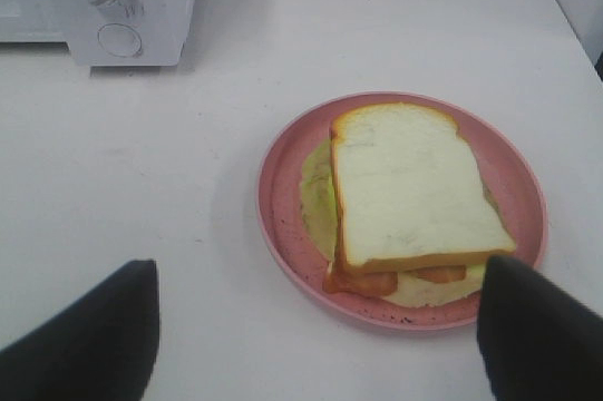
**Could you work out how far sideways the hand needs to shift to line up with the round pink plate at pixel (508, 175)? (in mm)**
Maybe 155 mm right.

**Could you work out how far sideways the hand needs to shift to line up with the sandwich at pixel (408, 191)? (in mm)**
Maybe 66 mm right.

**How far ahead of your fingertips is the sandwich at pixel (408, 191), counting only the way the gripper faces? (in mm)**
The sandwich at pixel (408, 191) is 243 mm ahead.

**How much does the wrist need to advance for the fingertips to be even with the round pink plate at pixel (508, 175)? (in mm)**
299 mm.

